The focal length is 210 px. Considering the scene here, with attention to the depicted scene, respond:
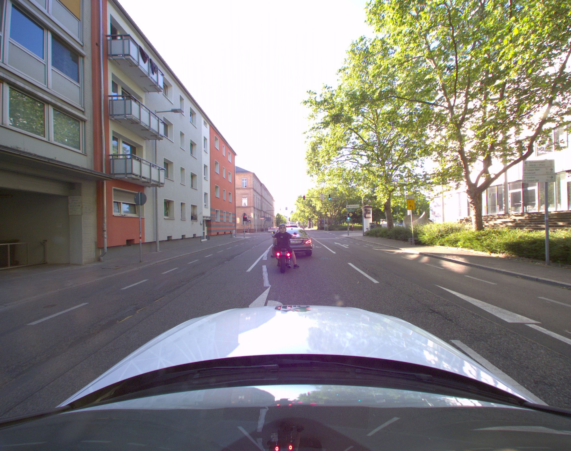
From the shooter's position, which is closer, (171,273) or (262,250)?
(171,273)

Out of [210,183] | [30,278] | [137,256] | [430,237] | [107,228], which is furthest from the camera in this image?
[210,183]

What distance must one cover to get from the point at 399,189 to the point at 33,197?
24.5m

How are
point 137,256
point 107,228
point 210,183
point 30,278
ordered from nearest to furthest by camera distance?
point 30,278, point 107,228, point 137,256, point 210,183

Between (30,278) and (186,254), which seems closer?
(30,278)

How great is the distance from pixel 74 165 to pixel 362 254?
12.5 metres

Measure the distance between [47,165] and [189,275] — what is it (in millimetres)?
5815

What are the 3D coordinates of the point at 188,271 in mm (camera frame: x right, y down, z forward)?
(-3645, 1687, 7669)

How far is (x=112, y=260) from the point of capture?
33.0ft

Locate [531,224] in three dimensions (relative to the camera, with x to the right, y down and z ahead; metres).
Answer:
(15.87, 0.03, 13.99)

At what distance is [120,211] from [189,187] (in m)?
7.17

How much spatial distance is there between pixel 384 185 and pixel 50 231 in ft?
69.1

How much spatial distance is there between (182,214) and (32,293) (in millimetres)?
12074

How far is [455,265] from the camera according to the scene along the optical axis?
812 centimetres

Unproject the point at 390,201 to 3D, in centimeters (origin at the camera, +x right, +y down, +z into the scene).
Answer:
(1137, -255, 2403)

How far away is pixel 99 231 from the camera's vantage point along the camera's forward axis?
950 cm

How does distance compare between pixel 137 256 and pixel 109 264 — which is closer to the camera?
pixel 109 264

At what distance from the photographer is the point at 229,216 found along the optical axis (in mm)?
29873

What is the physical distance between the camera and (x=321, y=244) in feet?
54.3

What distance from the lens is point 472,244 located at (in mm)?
10461

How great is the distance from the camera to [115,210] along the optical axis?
10.8m

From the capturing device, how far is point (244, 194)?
4878cm

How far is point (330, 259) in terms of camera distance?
939 centimetres
